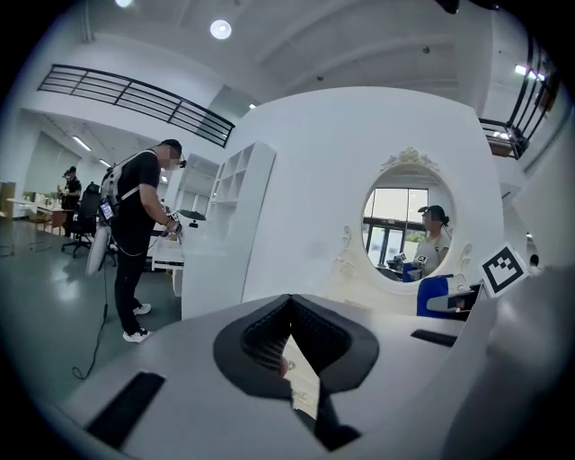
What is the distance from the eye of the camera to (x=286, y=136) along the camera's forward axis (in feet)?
4.151

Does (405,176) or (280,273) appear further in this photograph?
(280,273)

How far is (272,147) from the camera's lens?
4.539 ft

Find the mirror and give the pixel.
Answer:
[409,225]

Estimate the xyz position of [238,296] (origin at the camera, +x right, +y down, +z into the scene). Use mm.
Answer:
(-478, 653, 1171)

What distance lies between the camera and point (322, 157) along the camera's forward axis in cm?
89.7

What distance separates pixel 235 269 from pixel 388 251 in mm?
1148

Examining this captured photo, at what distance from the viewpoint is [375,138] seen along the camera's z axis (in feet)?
2.115

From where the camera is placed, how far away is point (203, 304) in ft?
3.094

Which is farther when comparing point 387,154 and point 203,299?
point 203,299

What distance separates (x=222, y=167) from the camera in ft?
5.624

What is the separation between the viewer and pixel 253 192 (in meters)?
1.196

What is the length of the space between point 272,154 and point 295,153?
28.8 cm

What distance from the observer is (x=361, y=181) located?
67.2 centimetres

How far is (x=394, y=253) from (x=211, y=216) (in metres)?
1.841

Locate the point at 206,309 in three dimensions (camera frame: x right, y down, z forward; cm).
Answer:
(-70.6, 69.4, 95.6)

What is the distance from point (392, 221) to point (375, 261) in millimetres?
219

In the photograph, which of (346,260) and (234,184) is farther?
(234,184)
